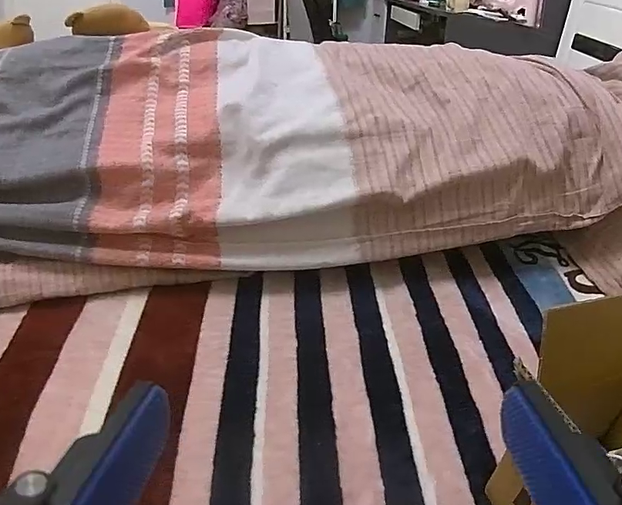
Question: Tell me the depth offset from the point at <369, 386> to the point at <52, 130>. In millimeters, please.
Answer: 87 mm.

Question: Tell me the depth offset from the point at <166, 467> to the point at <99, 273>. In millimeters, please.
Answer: 173 mm.

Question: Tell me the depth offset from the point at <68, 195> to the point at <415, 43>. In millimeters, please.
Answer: 1159 mm.

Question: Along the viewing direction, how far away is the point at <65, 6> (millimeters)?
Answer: 2497 mm.

